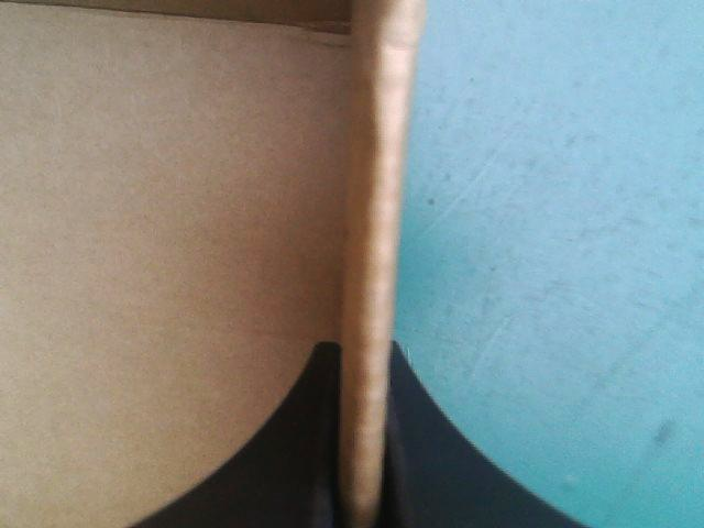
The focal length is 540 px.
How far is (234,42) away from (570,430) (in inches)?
6.63

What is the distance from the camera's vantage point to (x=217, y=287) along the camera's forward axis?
6.69 inches

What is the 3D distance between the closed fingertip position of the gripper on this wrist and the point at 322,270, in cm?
5.3

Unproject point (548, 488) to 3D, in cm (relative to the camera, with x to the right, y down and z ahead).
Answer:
(7.1, 9.0, 19.6)

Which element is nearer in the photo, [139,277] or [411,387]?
[411,387]

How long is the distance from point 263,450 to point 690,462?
183 millimetres

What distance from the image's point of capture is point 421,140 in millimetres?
169

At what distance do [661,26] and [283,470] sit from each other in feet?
0.532

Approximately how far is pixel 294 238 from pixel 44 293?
0.080m

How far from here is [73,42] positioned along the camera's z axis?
156 millimetres

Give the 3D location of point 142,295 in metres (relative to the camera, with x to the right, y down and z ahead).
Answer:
(-0.065, 0.018, 0.170)

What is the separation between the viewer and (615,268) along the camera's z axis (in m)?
0.179

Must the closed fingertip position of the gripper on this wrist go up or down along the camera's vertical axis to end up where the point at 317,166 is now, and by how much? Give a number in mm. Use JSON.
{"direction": "up", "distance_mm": 54}

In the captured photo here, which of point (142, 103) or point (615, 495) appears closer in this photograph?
point (142, 103)

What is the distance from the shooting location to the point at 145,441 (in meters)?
0.181

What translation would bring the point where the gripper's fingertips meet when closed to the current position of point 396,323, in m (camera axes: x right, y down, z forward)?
(0.014, -0.003, 0.060)

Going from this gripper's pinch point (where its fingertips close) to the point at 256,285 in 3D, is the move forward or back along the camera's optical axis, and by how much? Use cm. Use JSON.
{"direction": "forward", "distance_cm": 4.8}

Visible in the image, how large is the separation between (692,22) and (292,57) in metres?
0.117

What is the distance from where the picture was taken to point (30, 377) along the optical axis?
177mm

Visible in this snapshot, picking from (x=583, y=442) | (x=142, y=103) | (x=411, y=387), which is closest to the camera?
(x=411, y=387)

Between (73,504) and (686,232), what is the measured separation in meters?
0.222

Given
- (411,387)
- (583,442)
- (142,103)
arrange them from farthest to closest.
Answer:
(583,442)
(142,103)
(411,387)

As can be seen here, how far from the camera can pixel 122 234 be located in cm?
16.6

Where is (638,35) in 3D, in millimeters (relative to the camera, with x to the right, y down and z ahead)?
(84, -60, 161)

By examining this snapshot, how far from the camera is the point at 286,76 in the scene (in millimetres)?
158

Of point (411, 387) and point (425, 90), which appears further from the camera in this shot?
point (425, 90)

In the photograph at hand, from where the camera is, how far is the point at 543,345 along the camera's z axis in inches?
7.26
